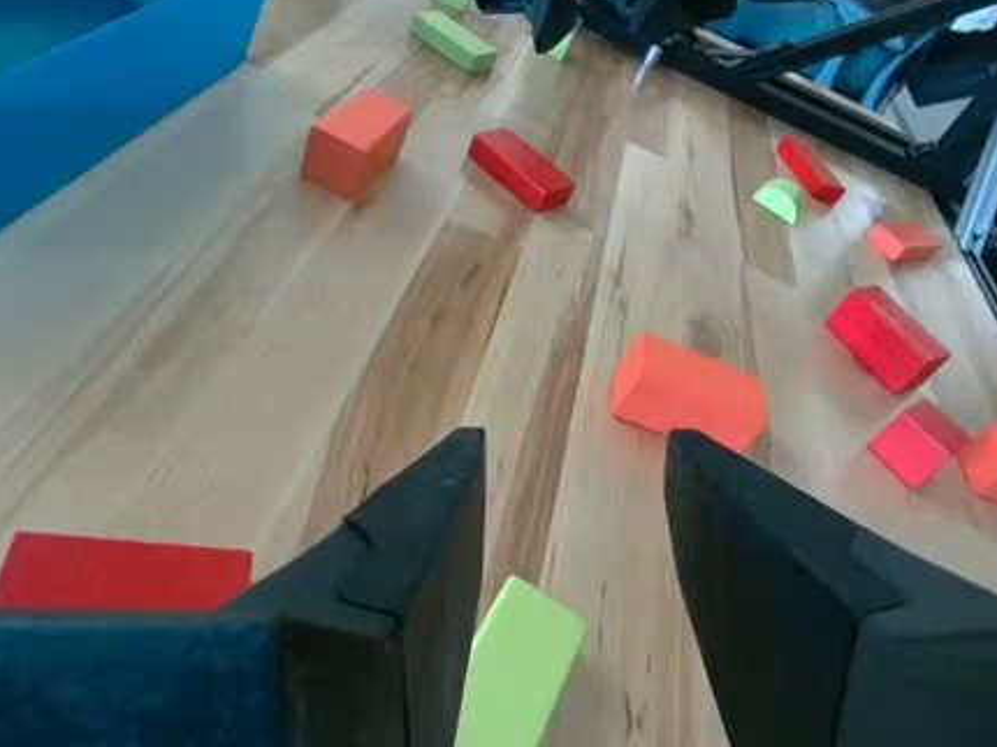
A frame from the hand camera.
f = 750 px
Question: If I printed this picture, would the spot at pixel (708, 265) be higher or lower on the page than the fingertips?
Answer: higher

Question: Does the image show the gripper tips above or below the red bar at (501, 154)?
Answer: below

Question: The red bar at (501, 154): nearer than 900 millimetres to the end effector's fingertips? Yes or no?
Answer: yes

